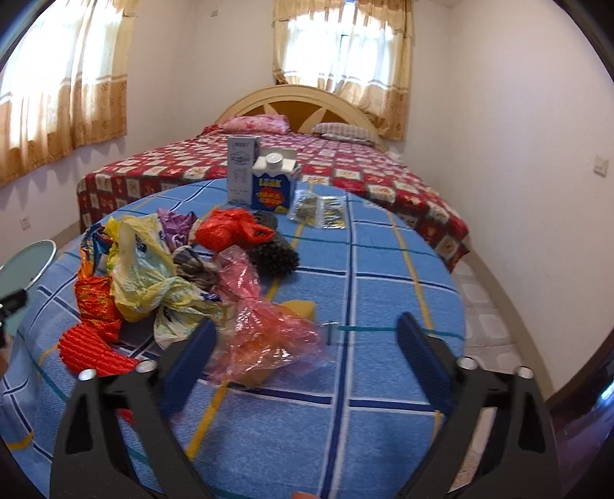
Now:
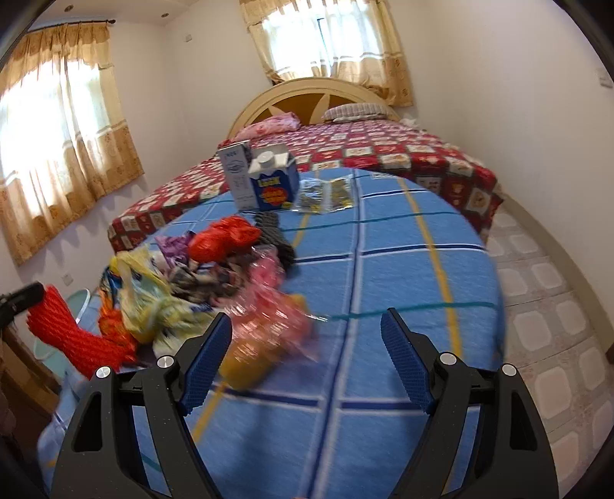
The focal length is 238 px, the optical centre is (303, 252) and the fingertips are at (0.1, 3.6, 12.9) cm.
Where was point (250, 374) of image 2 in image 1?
[261, 371]
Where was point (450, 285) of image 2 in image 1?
[431, 316]
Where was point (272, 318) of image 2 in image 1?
[284, 320]
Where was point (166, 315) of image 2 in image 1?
[175, 298]
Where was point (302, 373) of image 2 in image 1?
[312, 373]
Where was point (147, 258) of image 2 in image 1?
[154, 230]
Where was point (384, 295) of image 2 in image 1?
[377, 315]
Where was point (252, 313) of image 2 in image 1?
[264, 312]
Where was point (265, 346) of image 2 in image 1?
[278, 346]
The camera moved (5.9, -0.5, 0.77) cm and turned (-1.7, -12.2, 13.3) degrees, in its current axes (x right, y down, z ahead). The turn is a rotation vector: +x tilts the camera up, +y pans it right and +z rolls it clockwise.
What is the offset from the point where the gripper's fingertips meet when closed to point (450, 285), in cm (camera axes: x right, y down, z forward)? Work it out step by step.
Match in image 1: (431, 316)
Lens distortion: significant, but it mostly cancels in the depth
With the camera's turn undone = (431, 316) rotated by (1.7, 12.2, -13.3) degrees = (518, 276)
Disparity in x = 518 - 450 = 68 px
Pixels from centre = 518 - 303 = 215 px
Depth = (focal length * move right - pixels from centre * move ahead) / disparity = (238 * 5.9 - 215 * 0.77) / 68 = (1404.2 - 165.55) / 68 = 1238.65 / 68 = 18.2 cm
Right of the camera: about 13.2 cm
Down from the camera: about 3.0 cm
Offset = (right, down, depth) - fingertips = (13.2, 3.0, 18.2) - (0.1, 3.6, 12.9) = (13.1, -0.6, 5.3) cm
Between the fingers? no
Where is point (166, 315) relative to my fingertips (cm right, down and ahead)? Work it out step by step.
Match in image 1: (175, 298)
Lens distortion: too large to triangulate
Depth: about 16.0 cm
Right of the camera: about -10.8 cm
Down from the camera: about 5.0 cm
Offset = (right, down, depth) - fingertips = (-10.8, 5.0, 16.0) - (0.1, 3.6, 12.9) = (-10.9, 1.4, 3.1) cm
Between the fingers? no
